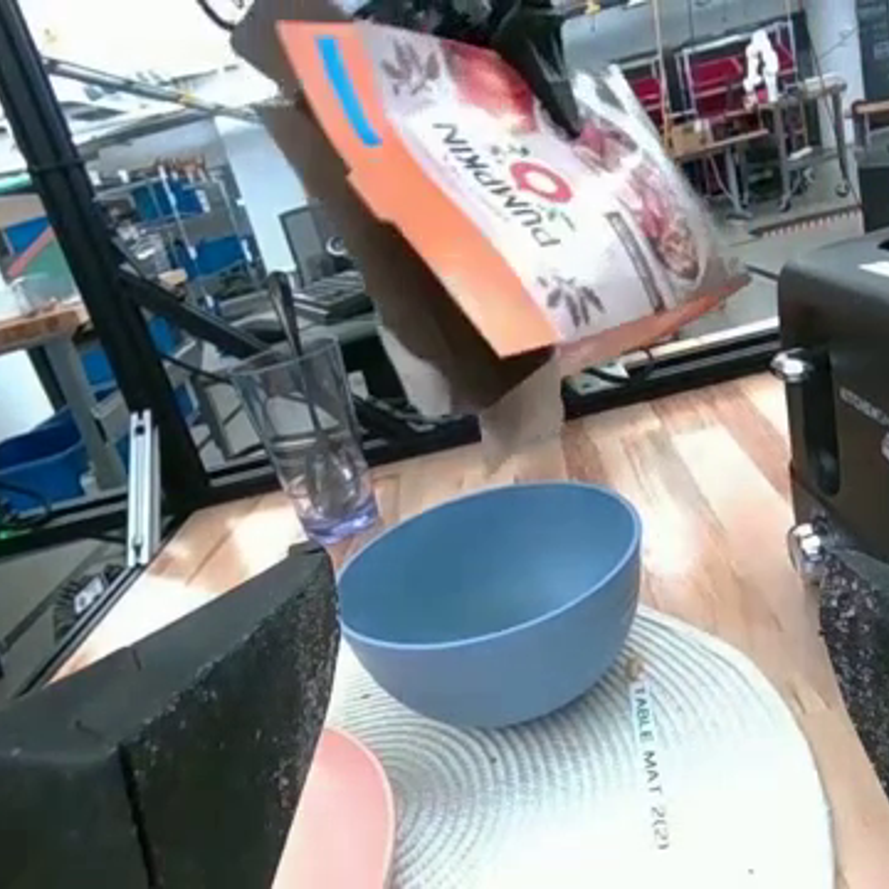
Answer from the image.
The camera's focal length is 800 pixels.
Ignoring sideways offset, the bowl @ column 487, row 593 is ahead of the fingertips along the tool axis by 0.286 meters.
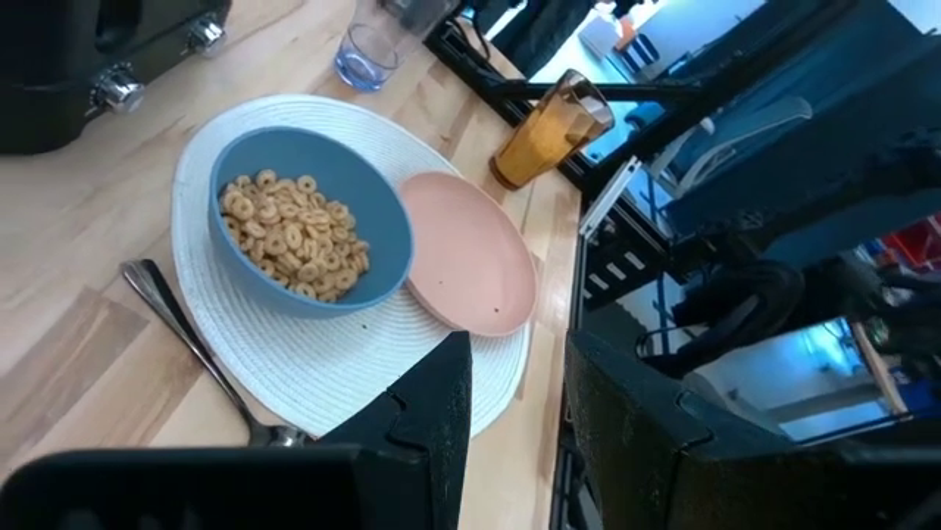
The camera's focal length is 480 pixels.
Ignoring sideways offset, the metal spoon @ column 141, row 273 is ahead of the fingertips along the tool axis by 0.195 meters.
